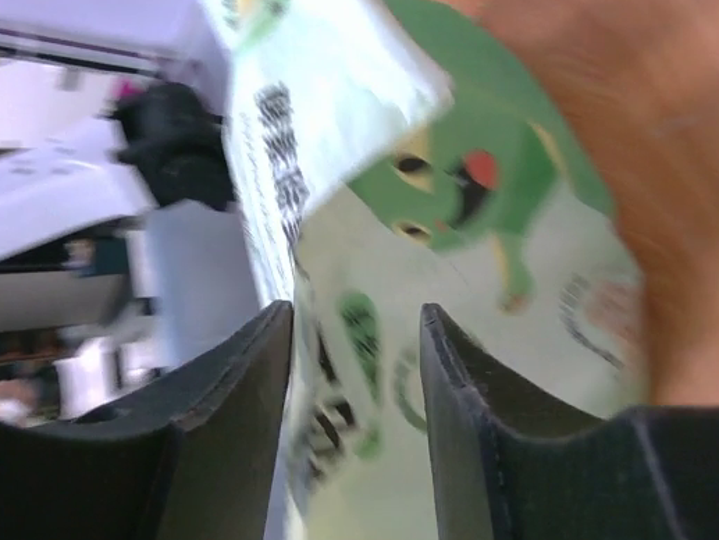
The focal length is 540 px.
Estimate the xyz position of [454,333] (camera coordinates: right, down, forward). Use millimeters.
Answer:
(21, 14, 118)

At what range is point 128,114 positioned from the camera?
39.5 centimetres

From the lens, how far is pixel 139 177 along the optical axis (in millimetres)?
383

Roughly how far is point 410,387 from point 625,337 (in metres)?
0.110

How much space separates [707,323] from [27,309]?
14.509 feet

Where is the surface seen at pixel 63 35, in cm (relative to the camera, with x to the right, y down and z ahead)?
(-37.1, -29.4, 67.1)

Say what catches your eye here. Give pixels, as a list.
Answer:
- blurred bag [398, 235]

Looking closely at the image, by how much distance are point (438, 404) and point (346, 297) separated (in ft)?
0.227

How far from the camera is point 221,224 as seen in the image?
24.89 inches

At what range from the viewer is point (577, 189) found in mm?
227

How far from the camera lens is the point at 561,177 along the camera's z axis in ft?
0.732

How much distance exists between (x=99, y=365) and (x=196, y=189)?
765mm

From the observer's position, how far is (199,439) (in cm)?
7.1

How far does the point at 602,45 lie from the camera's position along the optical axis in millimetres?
256

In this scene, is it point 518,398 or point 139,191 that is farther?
point 139,191

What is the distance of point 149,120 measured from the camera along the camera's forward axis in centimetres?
38.9

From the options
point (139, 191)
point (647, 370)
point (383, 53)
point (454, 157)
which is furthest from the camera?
point (139, 191)

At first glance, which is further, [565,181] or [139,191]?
[139,191]
